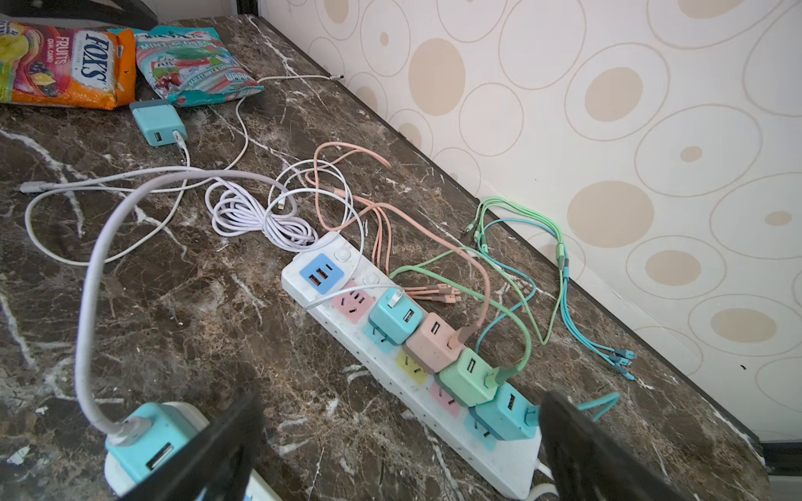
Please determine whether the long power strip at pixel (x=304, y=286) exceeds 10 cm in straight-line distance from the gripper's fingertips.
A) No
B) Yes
B
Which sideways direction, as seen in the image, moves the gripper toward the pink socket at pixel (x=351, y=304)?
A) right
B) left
B
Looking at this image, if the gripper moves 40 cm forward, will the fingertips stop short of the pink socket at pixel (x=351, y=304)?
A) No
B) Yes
A
